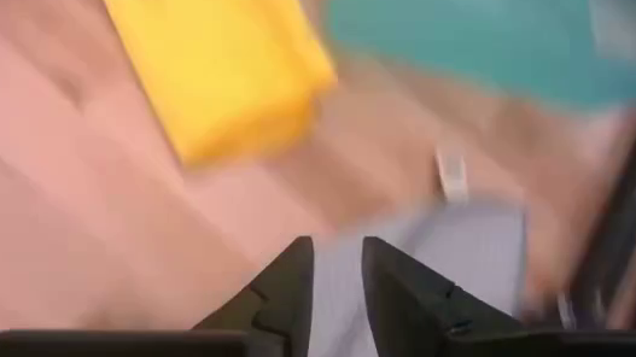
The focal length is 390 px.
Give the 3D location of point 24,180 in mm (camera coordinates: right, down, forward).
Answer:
(-144, 1, 184)

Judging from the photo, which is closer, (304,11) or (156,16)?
(156,16)

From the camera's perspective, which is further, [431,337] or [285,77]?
[285,77]

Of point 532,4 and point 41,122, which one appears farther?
point 532,4

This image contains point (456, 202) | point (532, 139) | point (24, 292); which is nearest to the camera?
point (24, 292)

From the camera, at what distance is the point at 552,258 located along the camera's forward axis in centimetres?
26.1

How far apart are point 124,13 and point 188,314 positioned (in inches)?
6.48

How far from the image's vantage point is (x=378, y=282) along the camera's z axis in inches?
3.49

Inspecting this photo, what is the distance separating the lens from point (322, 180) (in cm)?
22.8

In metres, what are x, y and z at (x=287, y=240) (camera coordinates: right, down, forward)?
(-0.017, 0.034, 0.213)

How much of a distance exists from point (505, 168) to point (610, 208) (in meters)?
0.086

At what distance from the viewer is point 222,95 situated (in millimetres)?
211

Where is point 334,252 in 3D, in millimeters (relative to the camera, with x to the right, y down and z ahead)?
(9, 41, 215)

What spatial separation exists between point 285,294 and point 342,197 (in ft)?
0.528

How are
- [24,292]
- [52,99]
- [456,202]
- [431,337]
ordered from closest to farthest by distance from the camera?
[431,337], [24,292], [52,99], [456,202]

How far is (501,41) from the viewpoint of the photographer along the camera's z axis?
0.965 ft

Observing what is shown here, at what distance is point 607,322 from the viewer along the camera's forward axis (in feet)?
0.789

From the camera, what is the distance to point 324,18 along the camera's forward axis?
255 mm

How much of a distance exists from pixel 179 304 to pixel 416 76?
0.202m

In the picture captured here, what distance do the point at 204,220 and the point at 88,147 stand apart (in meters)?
0.070

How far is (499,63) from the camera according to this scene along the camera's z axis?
11.35 inches

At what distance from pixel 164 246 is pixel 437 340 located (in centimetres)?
16.5

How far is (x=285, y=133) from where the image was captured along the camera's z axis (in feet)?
0.748
